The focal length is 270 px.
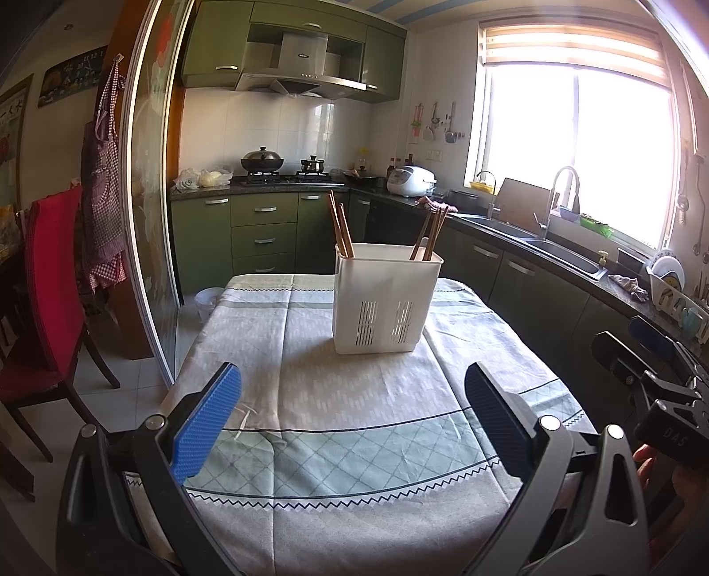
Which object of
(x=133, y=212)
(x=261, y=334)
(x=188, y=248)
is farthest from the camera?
(x=188, y=248)

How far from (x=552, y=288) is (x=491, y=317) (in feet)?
1.586

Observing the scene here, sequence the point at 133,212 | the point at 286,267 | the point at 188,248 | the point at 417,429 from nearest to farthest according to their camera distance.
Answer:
the point at 417,429 → the point at 133,212 → the point at 188,248 → the point at 286,267

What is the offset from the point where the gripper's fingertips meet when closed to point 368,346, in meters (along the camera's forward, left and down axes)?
(0.273, -0.024, 0.049)

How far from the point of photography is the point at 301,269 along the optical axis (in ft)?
6.685

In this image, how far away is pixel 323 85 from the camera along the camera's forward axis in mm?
1620

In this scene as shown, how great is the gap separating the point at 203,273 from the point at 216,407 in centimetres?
185.5

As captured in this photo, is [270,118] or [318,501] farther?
[270,118]

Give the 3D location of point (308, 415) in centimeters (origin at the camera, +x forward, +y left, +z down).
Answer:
(29.7, 5.2, 14.8)

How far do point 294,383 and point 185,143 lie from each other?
215.8cm

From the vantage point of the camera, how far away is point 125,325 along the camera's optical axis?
3.410 feet

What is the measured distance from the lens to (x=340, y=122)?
7.022ft

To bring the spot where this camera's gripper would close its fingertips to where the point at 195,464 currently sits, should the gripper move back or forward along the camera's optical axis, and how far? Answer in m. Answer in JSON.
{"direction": "back", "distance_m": 0.065}

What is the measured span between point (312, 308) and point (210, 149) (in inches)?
77.18

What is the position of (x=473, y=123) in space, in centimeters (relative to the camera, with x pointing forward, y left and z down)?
(147.7, -82.9, -113.9)

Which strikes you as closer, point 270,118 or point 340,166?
point 270,118

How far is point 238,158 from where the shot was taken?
1875 millimetres

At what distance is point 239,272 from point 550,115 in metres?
2.316

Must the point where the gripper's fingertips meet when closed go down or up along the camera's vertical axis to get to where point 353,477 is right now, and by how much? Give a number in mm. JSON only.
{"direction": "down", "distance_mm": 154}

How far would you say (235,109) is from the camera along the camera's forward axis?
1673mm

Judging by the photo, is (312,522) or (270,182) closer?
(312,522)

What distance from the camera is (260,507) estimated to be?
182mm

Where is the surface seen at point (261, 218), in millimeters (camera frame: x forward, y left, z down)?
(1700, 604, -480)

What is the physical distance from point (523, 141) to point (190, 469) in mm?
1960

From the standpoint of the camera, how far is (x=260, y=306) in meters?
0.501

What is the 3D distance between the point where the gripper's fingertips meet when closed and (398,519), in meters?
0.194

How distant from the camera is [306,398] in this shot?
1.053ft
